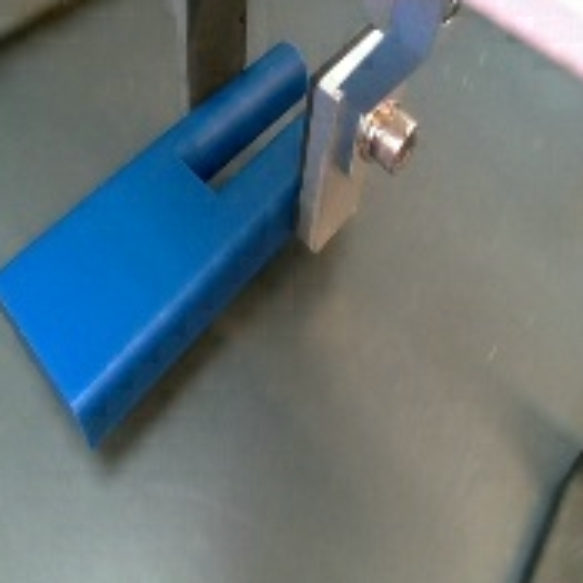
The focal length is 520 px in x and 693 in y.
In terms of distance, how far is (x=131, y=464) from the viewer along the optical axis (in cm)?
12.2

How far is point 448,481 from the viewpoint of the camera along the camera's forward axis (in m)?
0.130

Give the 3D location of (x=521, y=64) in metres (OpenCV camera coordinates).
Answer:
(0.088, -0.066, 0.209)

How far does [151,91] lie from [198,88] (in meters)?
0.040

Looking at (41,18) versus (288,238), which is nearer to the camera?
(288,238)

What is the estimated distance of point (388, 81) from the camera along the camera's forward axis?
4.52 inches

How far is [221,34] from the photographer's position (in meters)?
0.146

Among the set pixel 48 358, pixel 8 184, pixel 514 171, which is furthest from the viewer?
pixel 514 171

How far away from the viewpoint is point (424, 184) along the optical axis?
174 mm

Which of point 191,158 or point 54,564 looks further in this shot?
point 191,158

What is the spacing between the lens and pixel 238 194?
134 millimetres

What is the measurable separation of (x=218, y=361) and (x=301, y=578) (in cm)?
4.5

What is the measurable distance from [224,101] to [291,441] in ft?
0.252

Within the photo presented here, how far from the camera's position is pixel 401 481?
128mm

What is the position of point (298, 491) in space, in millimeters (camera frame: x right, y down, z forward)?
(1, 35, 124)

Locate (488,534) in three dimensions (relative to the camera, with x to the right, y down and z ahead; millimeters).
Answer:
(44, 41, 125)

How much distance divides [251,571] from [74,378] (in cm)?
5.0

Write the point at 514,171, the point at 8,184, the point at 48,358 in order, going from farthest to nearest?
the point at 514,171, the point at 8,184, the point at 48,358

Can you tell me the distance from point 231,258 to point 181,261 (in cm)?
1.2

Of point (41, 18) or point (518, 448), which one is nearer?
point (518, 448)

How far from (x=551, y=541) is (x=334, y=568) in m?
0.046

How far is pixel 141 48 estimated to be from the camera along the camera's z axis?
0.194 metres

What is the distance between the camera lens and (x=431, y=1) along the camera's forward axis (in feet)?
0.327
